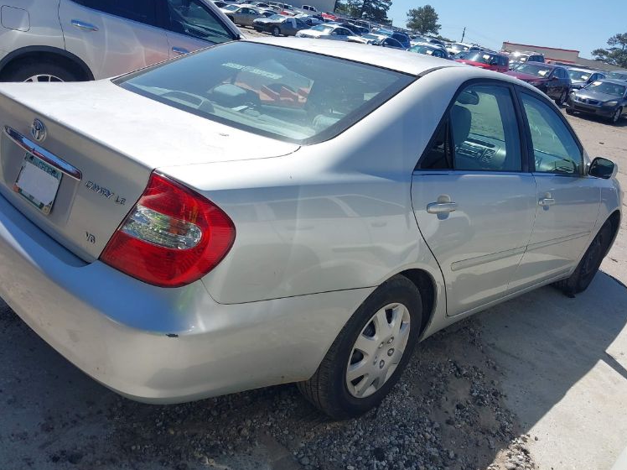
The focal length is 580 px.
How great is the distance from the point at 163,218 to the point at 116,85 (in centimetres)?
141

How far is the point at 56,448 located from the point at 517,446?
2107 millimetres

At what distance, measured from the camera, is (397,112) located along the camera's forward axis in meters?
2.55

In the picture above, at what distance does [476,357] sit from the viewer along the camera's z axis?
11.8 ft

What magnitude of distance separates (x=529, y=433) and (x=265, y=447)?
1418 mm

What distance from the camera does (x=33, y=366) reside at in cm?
263

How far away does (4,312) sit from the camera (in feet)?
9.70

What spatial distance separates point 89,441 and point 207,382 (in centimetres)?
67

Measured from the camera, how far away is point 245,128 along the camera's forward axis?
94.3 inches

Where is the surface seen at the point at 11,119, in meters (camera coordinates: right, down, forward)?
(-1.25, -0.48, 2.36)

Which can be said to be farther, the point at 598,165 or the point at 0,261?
the point at 598,165

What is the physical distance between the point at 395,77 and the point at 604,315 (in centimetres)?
306

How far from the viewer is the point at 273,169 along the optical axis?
2.05 m

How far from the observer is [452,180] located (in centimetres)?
279

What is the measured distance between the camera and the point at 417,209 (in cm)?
254

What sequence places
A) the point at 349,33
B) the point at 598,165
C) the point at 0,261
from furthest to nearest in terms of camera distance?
1. the point at 349,33
2. the point at 598,165
3. the point at 0,261

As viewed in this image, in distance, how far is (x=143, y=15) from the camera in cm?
574

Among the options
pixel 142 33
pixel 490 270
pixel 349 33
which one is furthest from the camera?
pixel 349 33

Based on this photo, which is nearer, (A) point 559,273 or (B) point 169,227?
(B) point 169,227

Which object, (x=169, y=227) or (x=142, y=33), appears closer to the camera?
(x=169, y=227)

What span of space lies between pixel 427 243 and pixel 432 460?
0.97 m

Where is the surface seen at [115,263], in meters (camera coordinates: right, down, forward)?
(-0.67, 0.09, 1.93)

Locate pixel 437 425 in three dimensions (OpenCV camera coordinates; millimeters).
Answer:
(602, 930, 2841)
